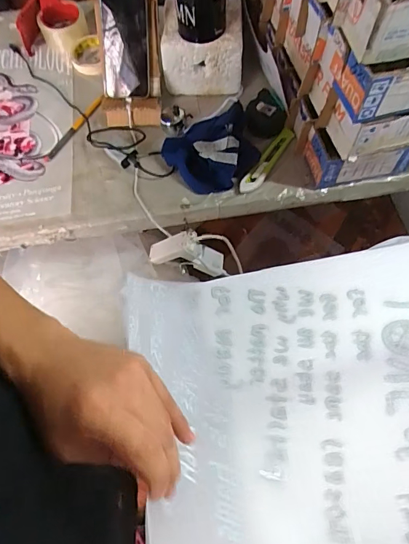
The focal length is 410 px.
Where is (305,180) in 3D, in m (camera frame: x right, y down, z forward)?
(0.172, -0.157, 0.688)

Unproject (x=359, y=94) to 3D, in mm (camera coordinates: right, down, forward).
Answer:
(194, -222, 502)

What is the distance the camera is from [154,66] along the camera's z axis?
2.356 ft

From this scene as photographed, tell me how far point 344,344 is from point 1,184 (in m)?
0.629

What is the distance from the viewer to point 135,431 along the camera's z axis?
24.9 cm

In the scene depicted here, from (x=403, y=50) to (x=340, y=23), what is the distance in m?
0.080

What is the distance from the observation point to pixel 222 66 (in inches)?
28.42

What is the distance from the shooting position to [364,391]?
41.7 centimetres

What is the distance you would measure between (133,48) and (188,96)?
14.3cm

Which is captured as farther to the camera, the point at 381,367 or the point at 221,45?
the point at 221,45

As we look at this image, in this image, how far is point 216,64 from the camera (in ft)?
2.355

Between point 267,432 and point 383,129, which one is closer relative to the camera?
point 267,432

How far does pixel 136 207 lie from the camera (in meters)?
0.666

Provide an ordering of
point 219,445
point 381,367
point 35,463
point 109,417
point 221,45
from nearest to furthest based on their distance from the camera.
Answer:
point 109,417
point 35,463
point 219,445
point 381,367
point 221,45

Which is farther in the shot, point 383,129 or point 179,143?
point 179,143

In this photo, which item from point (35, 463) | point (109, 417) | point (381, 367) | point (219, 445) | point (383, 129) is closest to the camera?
point (109, 417)

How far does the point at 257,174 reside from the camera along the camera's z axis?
0.674 metres

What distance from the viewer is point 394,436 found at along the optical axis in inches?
15.70

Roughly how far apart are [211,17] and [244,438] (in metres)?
0.672

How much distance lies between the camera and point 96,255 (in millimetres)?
822

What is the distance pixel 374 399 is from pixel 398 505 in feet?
0.295

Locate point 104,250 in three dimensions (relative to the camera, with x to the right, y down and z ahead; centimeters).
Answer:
(-20.5, -4.5, 83.1)

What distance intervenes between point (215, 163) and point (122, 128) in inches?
8.00
